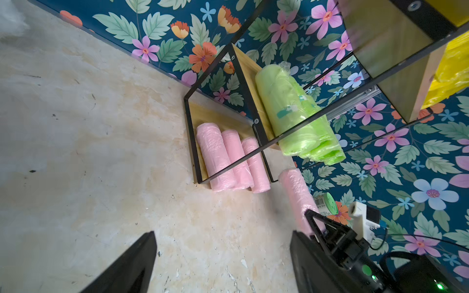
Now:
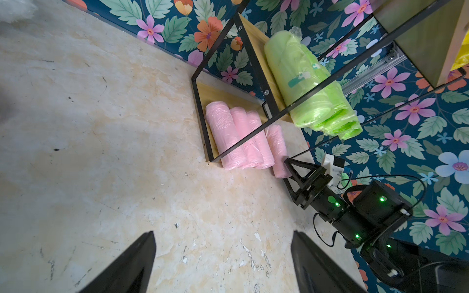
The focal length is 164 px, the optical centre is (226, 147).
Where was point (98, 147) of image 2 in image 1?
[80, 168]
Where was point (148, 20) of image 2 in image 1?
[144, 40]
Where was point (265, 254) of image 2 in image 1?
[251, 282]
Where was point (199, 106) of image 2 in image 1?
[190, 126]
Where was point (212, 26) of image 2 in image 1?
[206, 50]
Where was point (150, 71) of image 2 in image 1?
[143, 89]
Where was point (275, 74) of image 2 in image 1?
[265, 103]
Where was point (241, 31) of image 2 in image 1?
[234, 60]
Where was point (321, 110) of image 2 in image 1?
[307, 142]
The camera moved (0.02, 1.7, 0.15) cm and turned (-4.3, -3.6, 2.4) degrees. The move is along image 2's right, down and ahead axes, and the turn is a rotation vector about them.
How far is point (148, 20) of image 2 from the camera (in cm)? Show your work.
Same point in image 1: (144, 40)
Lens distortion: small, but non-square pixels can throw off triangulation
Estimated depth ≈ 36.7 cm
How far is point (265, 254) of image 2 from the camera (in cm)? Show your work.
Same point in image 1: (251, 282)
Lens distortion: small, but non-square pixels can throw off triangulation
Estimated depth ≈ 33.2 cm
